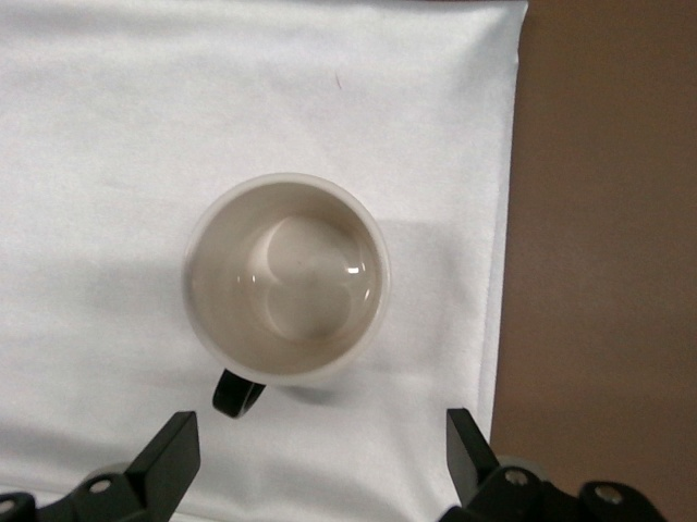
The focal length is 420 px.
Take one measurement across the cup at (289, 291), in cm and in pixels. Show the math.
Physical size ≈ 10.5 cm
Opposite edges: (257, 178), (315, 380)
Size in pixels = √((315 - 257)² + (380 - 178)²) = 210 px
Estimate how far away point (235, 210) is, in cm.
22.6
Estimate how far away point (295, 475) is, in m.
0.259
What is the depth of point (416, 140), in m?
0.271
